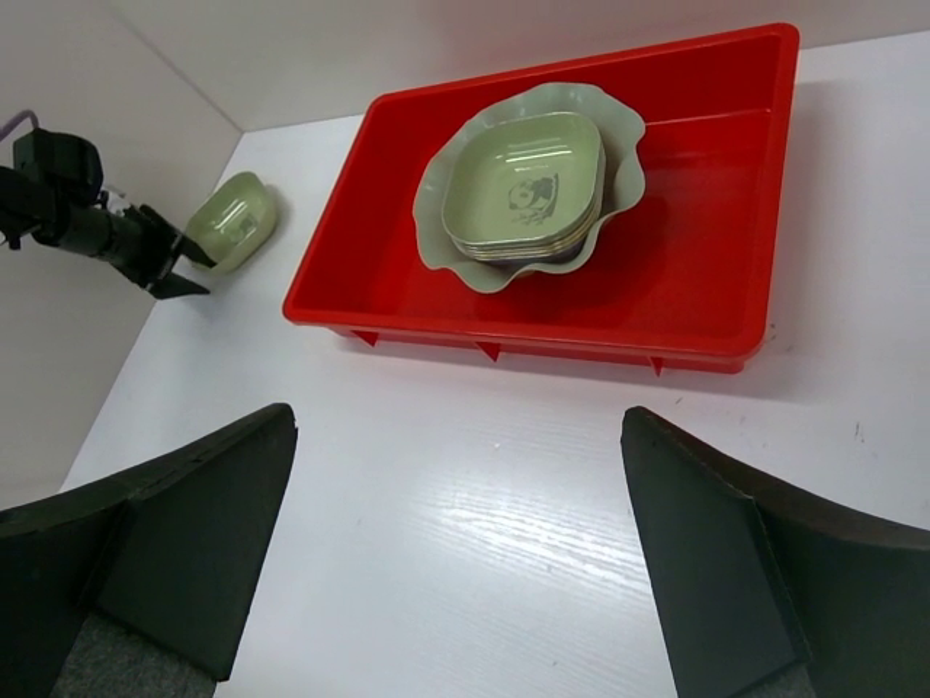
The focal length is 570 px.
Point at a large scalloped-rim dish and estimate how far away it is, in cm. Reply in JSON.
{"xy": [621, 127], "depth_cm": 49.3}
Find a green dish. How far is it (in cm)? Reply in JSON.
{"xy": [237, 218], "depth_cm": 80.8}
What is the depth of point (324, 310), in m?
0.538
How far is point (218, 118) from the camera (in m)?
0.891
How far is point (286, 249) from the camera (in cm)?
73.9
